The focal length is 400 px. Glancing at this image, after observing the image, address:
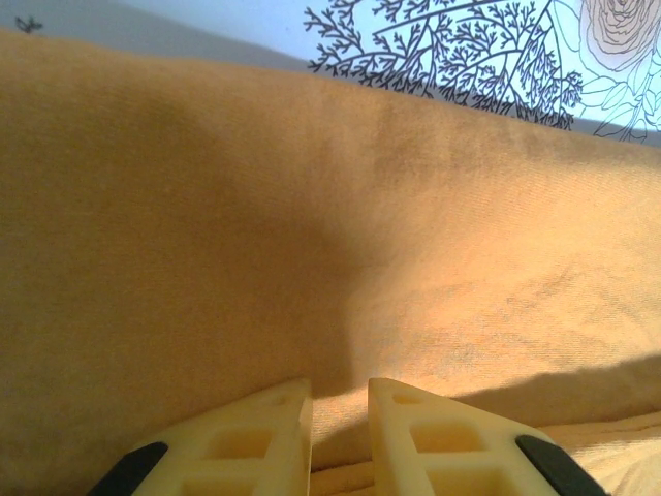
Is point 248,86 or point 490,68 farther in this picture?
point 490,68

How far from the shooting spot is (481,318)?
109 millimetres

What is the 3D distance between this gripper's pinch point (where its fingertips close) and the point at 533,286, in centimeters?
6.4

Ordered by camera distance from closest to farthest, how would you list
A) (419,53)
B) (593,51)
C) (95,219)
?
(95,219) → (419,53) → (593,51)

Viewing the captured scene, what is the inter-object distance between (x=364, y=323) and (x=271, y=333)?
2.2cm

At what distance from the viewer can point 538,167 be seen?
95 millimetres

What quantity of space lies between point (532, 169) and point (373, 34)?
0.158 ft

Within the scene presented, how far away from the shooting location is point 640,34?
111 mm

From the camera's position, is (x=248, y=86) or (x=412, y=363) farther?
(x=412, y=363)

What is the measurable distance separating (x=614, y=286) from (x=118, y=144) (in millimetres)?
146

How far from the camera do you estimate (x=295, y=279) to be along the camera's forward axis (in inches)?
3.14

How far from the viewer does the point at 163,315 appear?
7.0cm

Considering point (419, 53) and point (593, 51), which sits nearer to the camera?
point (419, 53)

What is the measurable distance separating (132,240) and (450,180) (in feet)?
0.205

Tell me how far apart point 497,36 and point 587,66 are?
3.4cm

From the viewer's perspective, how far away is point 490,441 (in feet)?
0.208

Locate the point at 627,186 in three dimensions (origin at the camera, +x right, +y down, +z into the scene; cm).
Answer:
(8.4, -1.8, 11.4)

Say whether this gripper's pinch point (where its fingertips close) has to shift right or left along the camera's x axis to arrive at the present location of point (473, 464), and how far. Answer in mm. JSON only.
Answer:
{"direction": "right", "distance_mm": 19}

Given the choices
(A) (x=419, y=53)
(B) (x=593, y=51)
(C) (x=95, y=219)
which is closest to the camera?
(C) (x=95, y=219)

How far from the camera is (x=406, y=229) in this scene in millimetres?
85

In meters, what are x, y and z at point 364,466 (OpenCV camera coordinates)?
(0.007, 0.054, 0.098)

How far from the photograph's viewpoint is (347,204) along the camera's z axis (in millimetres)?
77

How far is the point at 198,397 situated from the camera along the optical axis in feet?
0.250

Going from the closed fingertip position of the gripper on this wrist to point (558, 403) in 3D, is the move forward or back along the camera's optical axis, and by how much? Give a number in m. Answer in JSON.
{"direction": "forward", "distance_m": 0.039}

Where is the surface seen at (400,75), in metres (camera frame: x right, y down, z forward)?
(0.014, -0.036, 0.084)

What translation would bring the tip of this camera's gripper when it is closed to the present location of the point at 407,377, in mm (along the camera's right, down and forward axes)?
(17, -2, 8)
